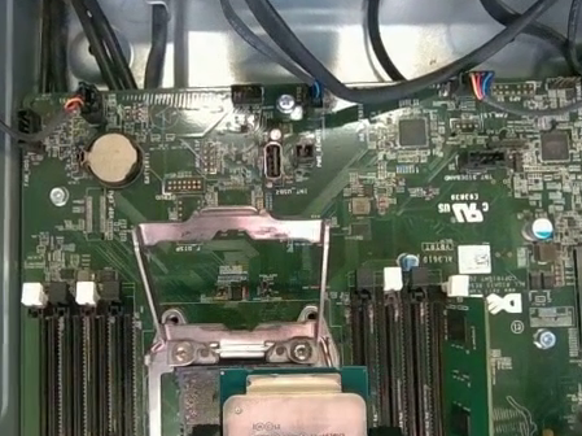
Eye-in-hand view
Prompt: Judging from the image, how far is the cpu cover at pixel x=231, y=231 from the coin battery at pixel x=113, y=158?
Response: around 2.2 in

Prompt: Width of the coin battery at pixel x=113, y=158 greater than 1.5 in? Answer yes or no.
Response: no

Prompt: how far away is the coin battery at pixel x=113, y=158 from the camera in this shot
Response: around 8.1 in

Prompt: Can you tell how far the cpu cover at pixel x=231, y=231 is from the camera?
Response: around 8.3 in

